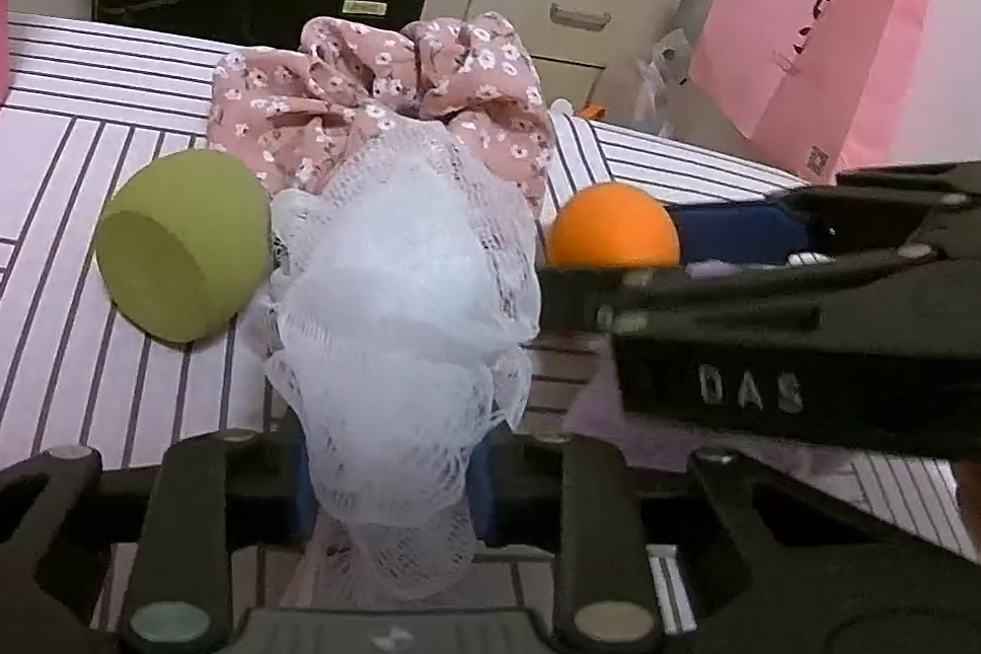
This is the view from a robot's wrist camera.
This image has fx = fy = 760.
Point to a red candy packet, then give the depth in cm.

No red candy packet in view, so I can't say.

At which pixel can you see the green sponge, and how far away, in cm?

(182, 250), 16.1 centimeters

